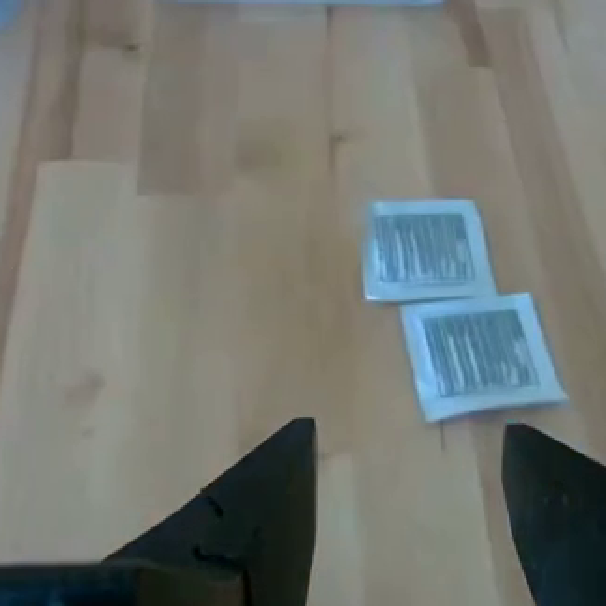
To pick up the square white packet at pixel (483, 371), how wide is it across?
0.056 metres or so.
